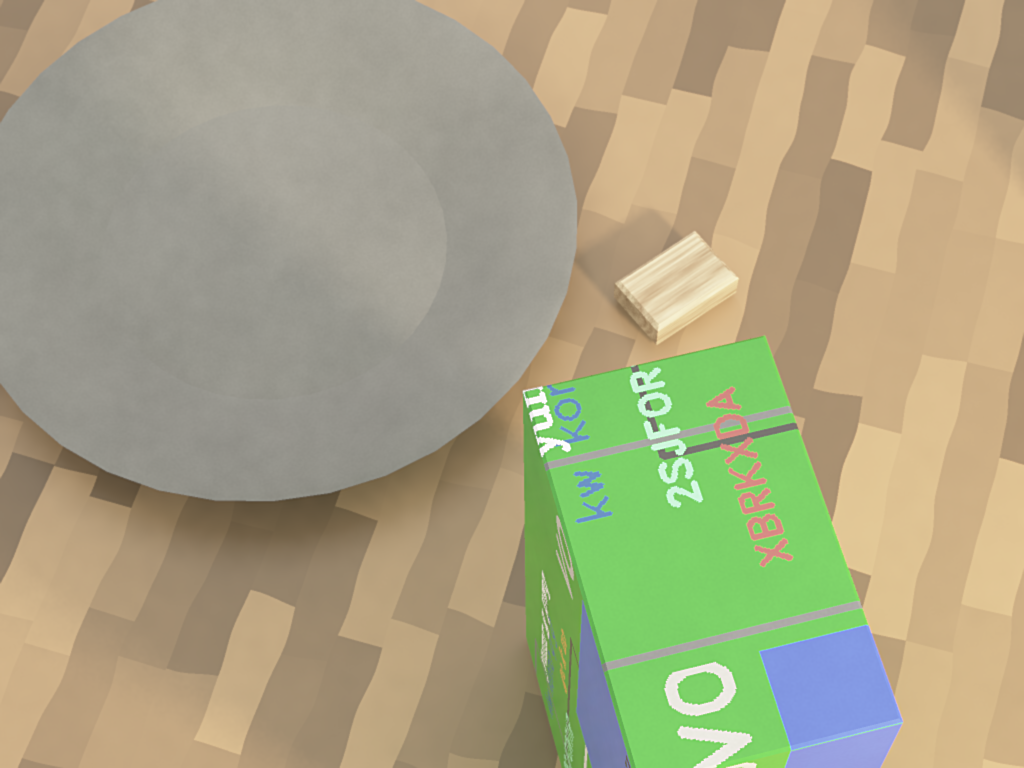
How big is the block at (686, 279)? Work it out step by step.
True size ≈ 3.5 cm
Edges: (631, 316), (719, 258)
Size in the image = √((719 - 631)² + (316 - 258)²) = 105 px
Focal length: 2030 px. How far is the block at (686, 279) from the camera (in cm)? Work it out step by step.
Distance = focal length × true size / size in the image = 2030 × 3.5 / 105 = 67.7 cm
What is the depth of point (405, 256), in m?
0.68
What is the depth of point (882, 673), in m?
0.44
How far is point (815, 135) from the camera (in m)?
0.71
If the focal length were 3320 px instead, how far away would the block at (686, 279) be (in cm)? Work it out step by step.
Distance = focal length × true size / size in the image = 3320 × 3.5 / 105 = 110.7 cm
